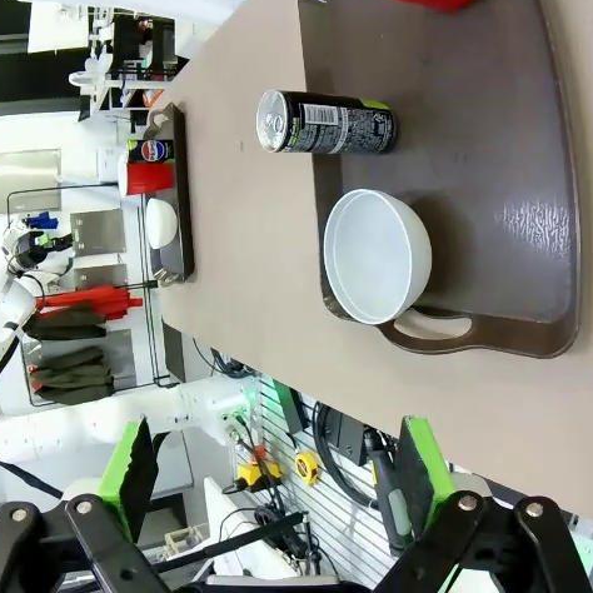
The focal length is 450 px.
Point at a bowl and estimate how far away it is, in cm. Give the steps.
Pixel: (377, 254)
Opposite edges: (377, 192), (377, 324)
Apparent size = 324 - 192 = 132 px
Actual size ≈ 11.3 cm
Depth = focal length * actual size / apparent size = 450 * 11.3 / 132 = 38.5 cm
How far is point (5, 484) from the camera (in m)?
3.785
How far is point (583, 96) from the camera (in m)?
0.223
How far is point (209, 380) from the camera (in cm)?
111.5
